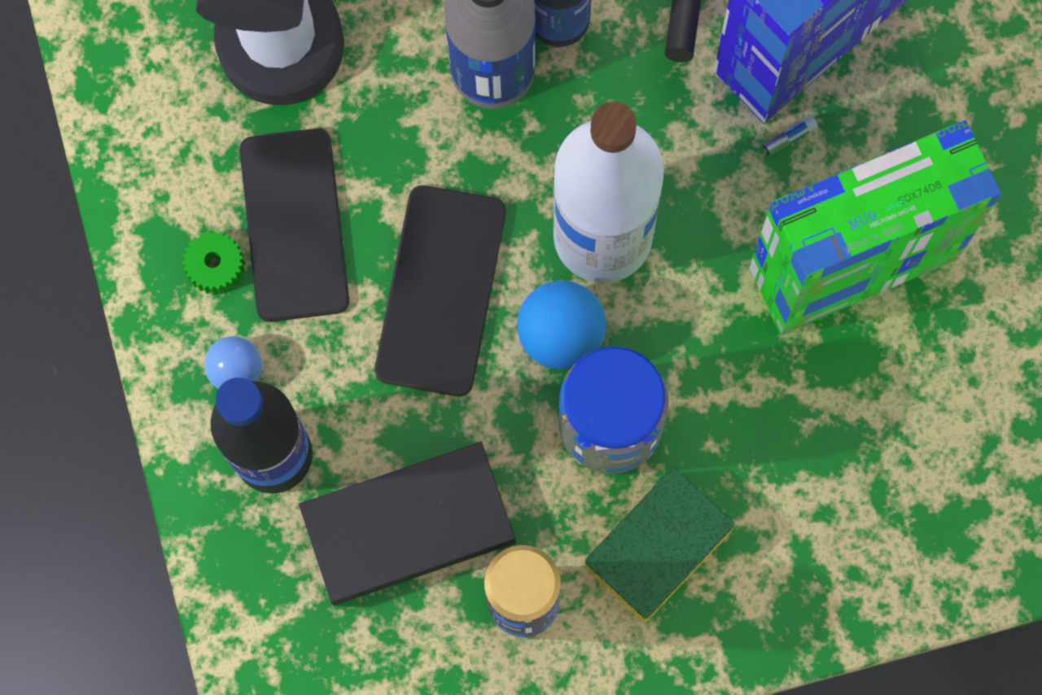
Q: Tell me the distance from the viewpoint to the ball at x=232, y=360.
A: 6.4ft
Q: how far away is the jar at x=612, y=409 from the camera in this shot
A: 6.1ft
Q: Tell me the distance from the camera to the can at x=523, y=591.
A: 6.0ft
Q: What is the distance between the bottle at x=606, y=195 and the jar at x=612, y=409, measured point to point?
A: 0.5ft
